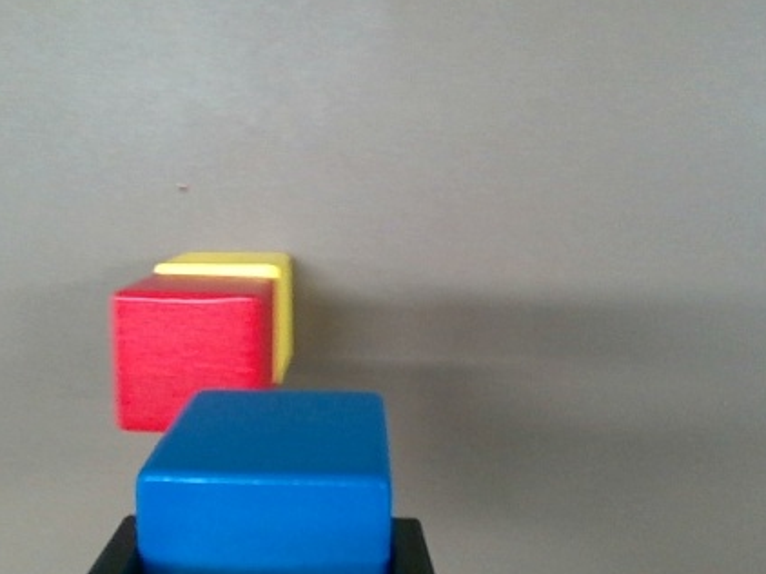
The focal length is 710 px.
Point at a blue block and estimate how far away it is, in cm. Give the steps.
Position in the image: (264, 527)
Edge pixels: (137, 538), (391, 546)
Span in pixels = sqrt((391 - 137)**2 + (546 - 538)**2) = 254 px
Actual span ~ 4.9 cm
Distance from the camera = focal length * actual span / span in pixels = 710 * 4.9 / 254 = 13.7 cm
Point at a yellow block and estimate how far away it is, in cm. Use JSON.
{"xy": [227, 266], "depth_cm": 28.6}
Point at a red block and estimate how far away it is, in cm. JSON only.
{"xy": [193, 355], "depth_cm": 23.6}
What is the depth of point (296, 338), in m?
0.328
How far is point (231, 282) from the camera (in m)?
0.259
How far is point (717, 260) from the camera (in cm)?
31.3
